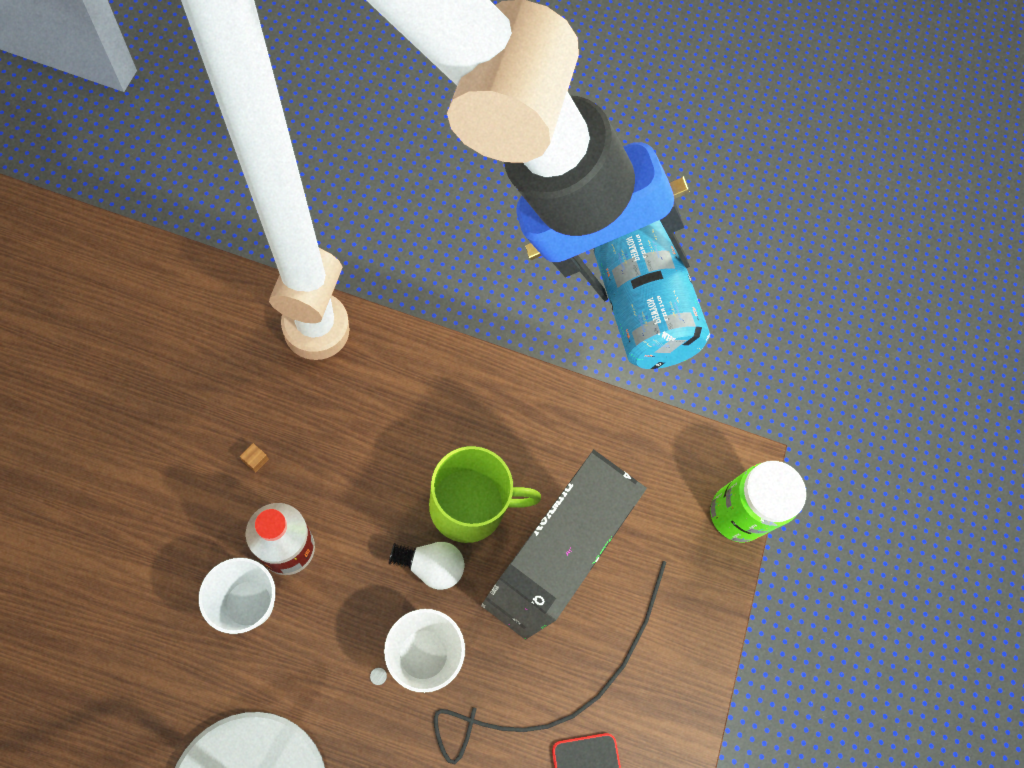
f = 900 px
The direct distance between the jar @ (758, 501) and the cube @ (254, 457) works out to 57.0 centimetres.
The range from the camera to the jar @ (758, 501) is 97.9 centimetres.
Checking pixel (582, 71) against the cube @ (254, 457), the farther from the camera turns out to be pixel (582, 71).
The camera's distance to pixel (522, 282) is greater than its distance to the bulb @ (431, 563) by 93.9 centimetres.
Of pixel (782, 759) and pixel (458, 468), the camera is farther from pixel (782, 759).
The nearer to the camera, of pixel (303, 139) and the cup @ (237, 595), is the cup @ (237, 595).
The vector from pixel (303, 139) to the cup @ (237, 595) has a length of 126.8 centimetres.
